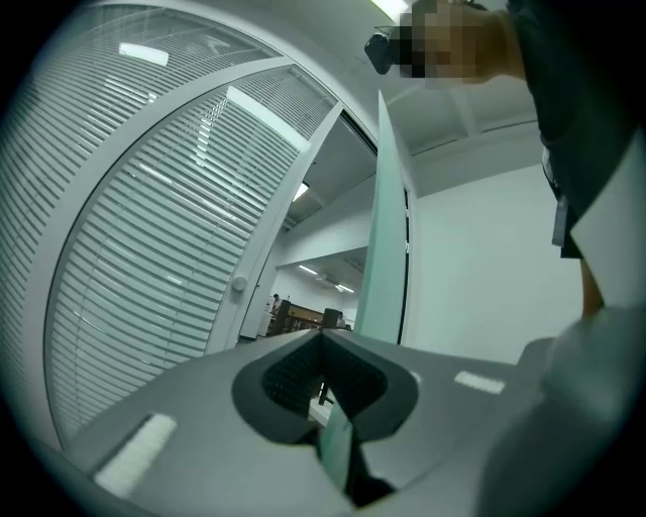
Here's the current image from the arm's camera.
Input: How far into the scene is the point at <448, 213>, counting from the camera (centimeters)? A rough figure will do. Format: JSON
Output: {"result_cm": 95}
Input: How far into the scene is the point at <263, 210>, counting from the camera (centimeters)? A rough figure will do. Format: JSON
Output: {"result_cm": 37}
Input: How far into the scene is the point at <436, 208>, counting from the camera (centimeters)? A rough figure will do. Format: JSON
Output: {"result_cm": 105}
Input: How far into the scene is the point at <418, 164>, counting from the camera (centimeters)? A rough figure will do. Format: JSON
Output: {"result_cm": 136}
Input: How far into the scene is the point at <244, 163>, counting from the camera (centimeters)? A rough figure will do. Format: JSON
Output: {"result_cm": 34}
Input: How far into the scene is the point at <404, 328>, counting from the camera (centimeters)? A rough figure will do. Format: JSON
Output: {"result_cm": 72}
